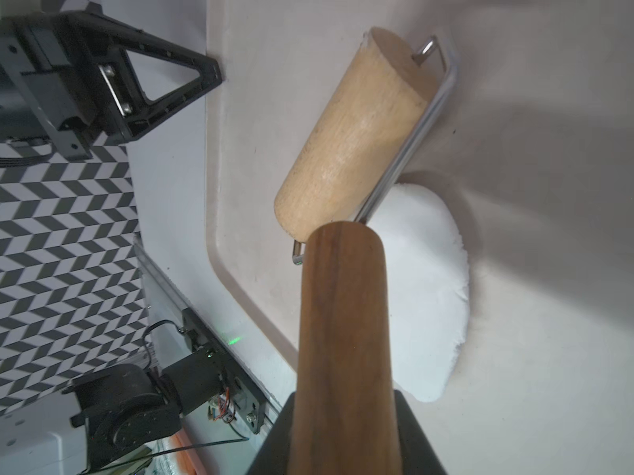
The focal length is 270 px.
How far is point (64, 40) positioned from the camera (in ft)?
0.524

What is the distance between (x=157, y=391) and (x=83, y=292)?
0.389 metres

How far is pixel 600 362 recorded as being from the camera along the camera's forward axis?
4.22 inches

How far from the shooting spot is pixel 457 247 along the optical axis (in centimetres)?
13.0

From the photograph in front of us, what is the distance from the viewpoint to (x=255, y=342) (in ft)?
1.013

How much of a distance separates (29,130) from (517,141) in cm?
27.3

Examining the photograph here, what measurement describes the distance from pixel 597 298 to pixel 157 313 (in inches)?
27.11

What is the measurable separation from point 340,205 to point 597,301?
0.358 feet

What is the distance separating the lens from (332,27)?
15.0 centimetres

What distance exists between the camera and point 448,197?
0.131m

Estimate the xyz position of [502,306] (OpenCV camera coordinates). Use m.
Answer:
(0.089, 0.031, 0.127)

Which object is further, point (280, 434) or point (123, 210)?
point (123, 210)

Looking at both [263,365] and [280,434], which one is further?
[263,365]

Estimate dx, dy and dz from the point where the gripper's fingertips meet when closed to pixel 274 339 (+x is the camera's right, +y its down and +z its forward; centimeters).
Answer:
(-4.8, 4.1, 16.9)

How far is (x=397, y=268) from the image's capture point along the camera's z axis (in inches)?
5.99

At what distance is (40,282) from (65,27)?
0.533m

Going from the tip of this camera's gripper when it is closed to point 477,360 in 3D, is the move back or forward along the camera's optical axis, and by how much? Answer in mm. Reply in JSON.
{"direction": "forward", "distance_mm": 47}

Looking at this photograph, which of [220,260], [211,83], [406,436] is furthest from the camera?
[220,260]

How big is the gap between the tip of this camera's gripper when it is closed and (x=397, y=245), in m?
0.084

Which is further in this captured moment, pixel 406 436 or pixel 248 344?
pixel 248 344

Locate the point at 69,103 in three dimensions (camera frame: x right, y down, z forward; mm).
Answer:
(-152, -77, 168)

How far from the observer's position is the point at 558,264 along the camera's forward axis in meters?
0.109

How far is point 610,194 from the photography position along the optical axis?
3.76 inches

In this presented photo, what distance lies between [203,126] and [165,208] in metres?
0.180

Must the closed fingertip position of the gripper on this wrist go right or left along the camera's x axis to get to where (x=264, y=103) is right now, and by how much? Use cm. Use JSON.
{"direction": "left", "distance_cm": 4.5}

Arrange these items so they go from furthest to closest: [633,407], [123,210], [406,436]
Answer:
[123,210] → [633,407] → [406,436]

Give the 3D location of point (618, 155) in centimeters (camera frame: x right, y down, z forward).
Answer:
(10.5, -2.7, 9.2)
